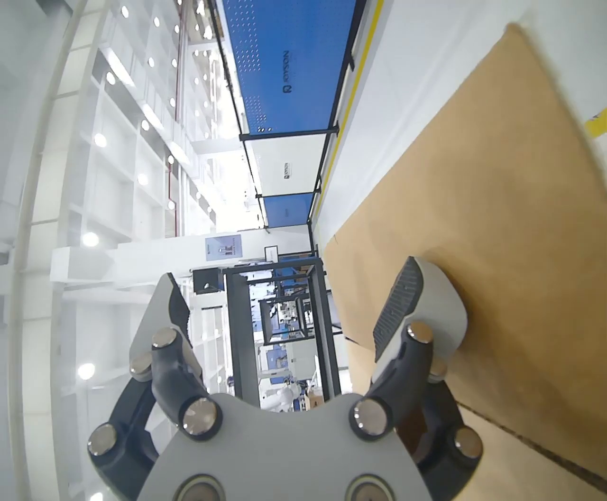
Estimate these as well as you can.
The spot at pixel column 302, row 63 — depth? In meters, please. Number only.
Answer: 1.99
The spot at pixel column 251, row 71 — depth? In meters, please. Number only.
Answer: 2.03
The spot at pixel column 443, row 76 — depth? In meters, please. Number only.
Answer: 1.01
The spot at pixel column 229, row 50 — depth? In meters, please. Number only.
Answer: 1.84
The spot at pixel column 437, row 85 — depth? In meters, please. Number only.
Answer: 1.06
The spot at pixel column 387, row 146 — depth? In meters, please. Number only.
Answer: 1.64
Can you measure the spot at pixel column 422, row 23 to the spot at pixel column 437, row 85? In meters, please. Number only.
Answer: 0.35
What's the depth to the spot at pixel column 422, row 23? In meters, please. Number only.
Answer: 1.07
